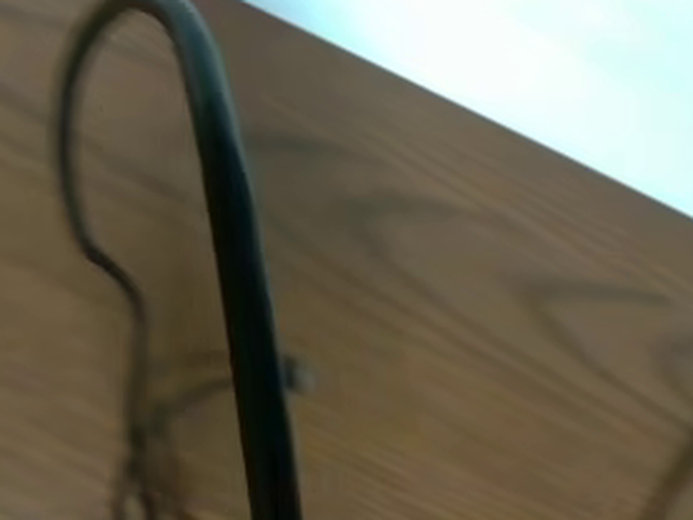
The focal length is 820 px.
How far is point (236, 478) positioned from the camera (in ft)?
1.255

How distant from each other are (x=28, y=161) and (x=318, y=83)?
17.4 centimetres

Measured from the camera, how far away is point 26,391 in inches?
14.28

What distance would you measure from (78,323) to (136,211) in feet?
0.223

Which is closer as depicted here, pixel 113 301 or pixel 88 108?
pixel 113 301

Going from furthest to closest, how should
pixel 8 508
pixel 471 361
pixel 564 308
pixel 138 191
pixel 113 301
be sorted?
pixel 564 308 → pixel 471 361 → pixel 138 191 → pixel 113 301 → pixel 8 508

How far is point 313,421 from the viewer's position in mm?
406

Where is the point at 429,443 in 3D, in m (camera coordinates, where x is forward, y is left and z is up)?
(0.424, -0.042, -0.096)

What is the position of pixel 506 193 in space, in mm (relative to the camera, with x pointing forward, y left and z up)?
(504, -95, 39)

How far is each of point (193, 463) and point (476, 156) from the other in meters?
0.254

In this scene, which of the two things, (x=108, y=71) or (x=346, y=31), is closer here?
(x=108, y=71)

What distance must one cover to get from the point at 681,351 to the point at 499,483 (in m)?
0.156

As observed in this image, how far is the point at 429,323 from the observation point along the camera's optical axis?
452mm

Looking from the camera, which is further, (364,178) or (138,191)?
(364,178)

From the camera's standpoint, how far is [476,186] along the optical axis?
49.8 centimetres

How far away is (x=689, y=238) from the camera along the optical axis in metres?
0.541

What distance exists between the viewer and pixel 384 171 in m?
0.479

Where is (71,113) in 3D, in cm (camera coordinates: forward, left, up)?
(42.4, 14.7, 7.8)

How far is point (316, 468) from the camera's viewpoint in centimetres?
39.8

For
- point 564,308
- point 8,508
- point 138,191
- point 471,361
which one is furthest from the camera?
point 564,308

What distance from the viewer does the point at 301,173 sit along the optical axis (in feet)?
1.506

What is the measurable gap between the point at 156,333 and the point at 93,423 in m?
0.054

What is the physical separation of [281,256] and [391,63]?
0.148m
